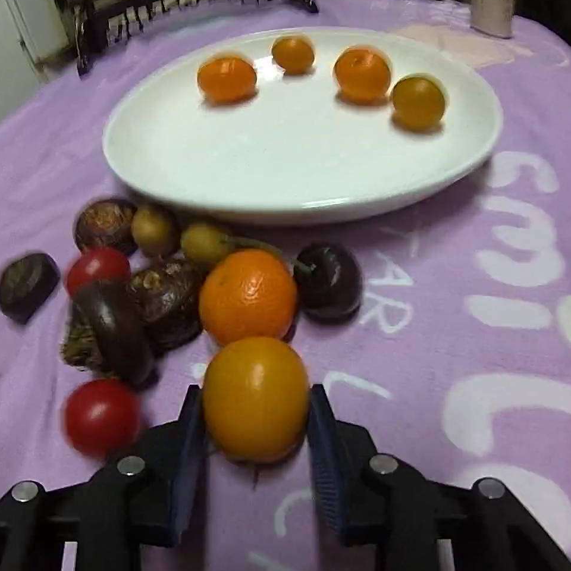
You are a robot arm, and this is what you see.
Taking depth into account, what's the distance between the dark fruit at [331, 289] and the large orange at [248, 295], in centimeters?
2.9cm.
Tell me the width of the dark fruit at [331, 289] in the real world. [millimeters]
24mm.
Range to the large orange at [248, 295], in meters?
0.126m.
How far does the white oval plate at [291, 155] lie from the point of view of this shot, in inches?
7.9in.
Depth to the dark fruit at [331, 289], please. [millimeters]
129mm.
